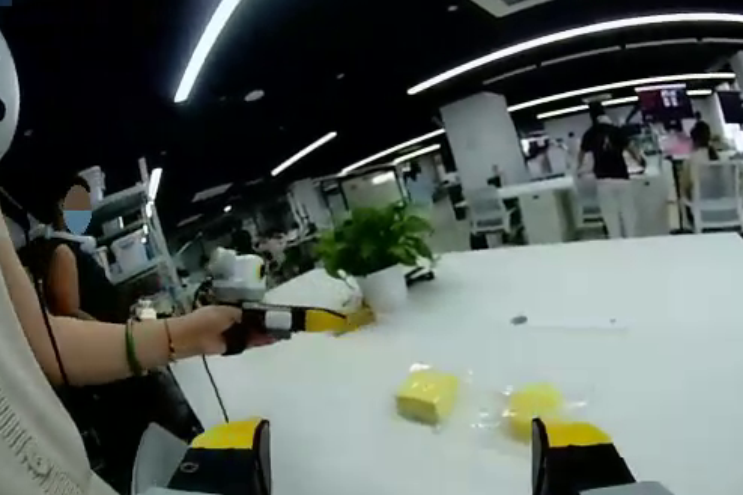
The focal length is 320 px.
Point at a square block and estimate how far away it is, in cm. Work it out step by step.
Pixel: (427, 394)
Edge pixels: (399, 388), (453, 403)
Apparent size = √((453 - 399)² + (403 - 388)²) = 56 px
Real size ≈ 8.9 cm
Depth = focal length × real size / apparent size = 320 × 8.9 / 56 = 50.9 cm
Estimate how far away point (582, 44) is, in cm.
334.1
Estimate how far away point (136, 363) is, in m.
0.30
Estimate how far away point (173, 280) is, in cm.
188.1
